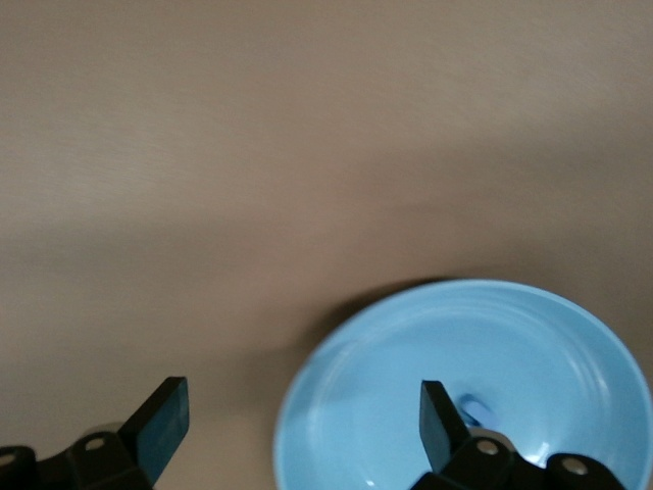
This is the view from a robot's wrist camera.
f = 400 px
**Let me know the depth of the surface at [613, 309].**
Approximately 21.6 cm

**From where this photo was taken, how far away is the surface at [23, 294]?**
Approximately 21.6 cm

**What's the distance to the surface at [111, 102] from the camera position?**
Approximately 19.5 cm

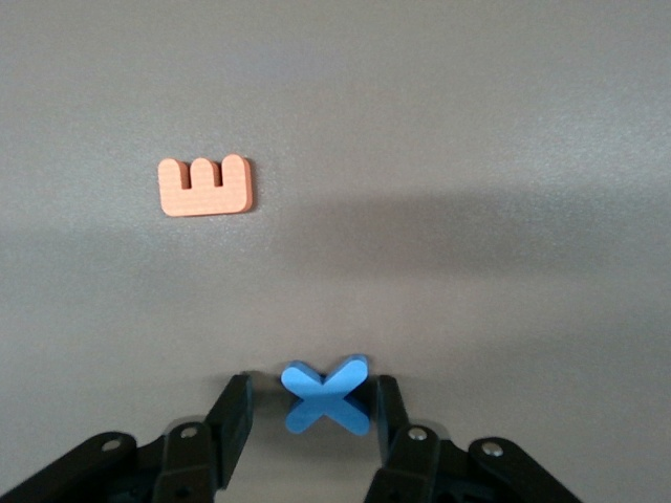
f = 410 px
**Let me know the depth of the surface at [184, 28].**
Approximately 14.6 cm

**From where this photo was taken, how far away is the surface at [45, 286]?**
Approximately 15.8 cm

**What's the distance to the surface at [249, 337] from the camera position?**
Approximately 15.7 cm

